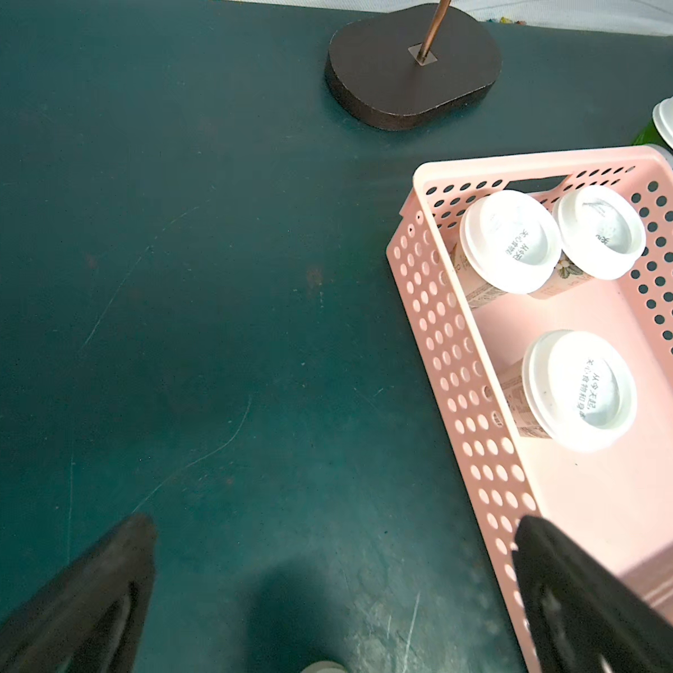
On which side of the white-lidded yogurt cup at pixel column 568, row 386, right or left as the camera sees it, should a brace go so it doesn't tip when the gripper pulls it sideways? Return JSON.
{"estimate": "left"}
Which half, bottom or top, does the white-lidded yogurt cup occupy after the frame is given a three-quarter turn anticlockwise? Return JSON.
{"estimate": "bottom"}
